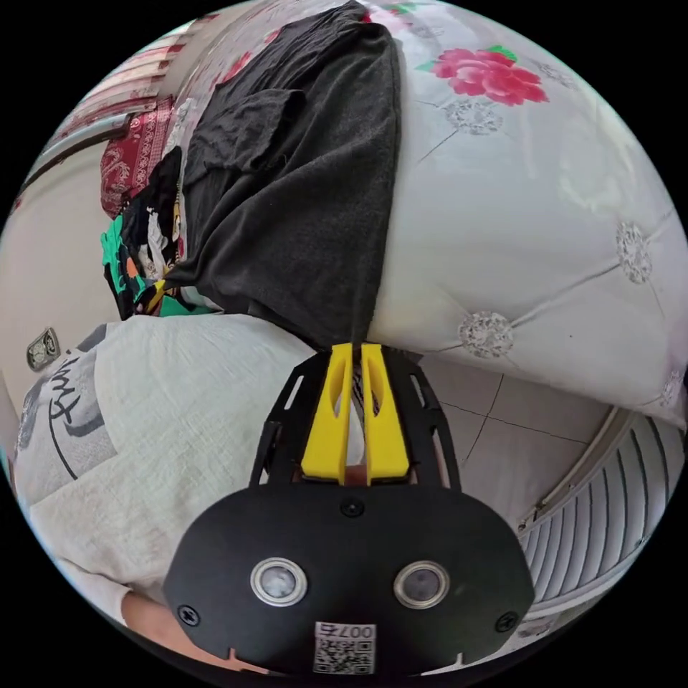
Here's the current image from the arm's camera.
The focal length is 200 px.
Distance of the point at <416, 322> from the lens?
136 mm.

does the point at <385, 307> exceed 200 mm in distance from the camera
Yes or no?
No.

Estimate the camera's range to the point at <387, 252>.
125 mm.

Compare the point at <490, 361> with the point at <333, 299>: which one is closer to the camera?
The point at <490, 361>.

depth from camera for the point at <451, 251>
100 mm.

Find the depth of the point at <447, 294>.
113 mm.

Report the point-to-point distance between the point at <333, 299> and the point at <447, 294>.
87 mm.

